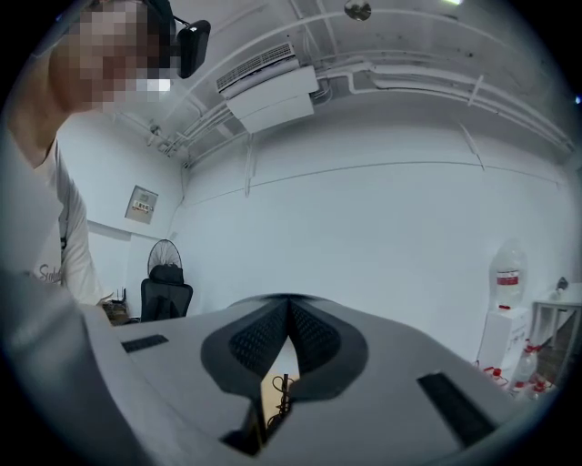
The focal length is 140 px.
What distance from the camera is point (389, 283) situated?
829 mm

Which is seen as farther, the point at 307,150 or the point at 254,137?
the point at 254,137

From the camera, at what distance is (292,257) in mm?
1166

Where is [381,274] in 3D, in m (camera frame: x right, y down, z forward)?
(0.647, 0.318, 0.867)

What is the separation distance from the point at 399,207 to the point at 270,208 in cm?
116.1

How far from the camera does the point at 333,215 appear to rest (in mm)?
1110

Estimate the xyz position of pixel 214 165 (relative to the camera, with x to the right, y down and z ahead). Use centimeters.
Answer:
(-135.5, -113.8, 207.6)

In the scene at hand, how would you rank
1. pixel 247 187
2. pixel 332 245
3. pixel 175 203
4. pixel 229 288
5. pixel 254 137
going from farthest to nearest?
pixel 175 203, pixel 254 137, pixel 247 187, pixel 229 288, pixel 332 245

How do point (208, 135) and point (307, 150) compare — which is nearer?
point (307, 150)

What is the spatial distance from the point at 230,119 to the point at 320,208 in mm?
2044

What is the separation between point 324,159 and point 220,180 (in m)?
1.521

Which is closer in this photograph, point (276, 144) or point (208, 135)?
point (276, 144)

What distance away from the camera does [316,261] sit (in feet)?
3.533

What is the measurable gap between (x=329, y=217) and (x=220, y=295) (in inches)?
56.82

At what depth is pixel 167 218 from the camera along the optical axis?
2051 mm

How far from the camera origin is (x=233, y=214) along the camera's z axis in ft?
5.182

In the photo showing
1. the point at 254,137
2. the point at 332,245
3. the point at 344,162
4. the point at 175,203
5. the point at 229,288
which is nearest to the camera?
the point at 332,245

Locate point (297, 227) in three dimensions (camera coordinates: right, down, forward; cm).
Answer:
(5.2, -2.2, 120.8)

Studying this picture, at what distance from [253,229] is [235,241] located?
27.5cm

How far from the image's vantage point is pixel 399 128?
103.1 cm

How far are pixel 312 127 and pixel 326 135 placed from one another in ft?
0.862

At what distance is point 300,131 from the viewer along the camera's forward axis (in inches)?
59.49

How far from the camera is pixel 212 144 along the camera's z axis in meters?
2.077
